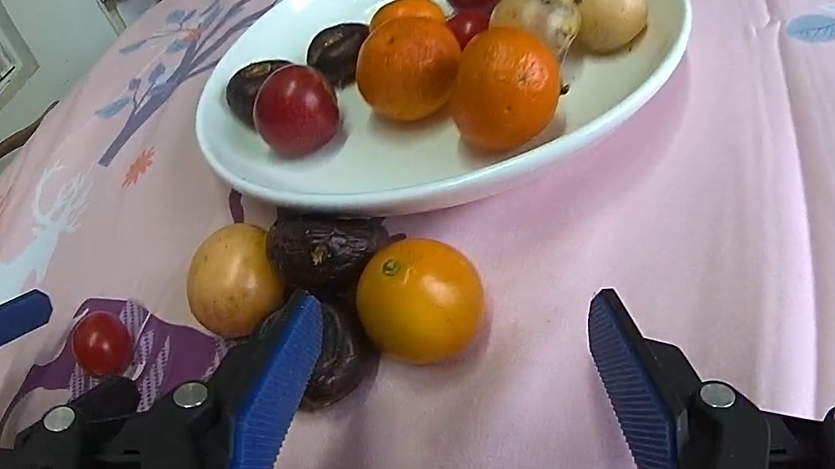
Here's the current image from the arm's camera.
Is pulling the large orange located at (504, 99) to the left in the photo a way to move it away from the tomato located at (98, 339)?

no

If the tomato located at (98, 339) and the large orange located at (504, 99) swapped places, which way would the tomato located at (98, 339) have to move across the image, right or left?

right

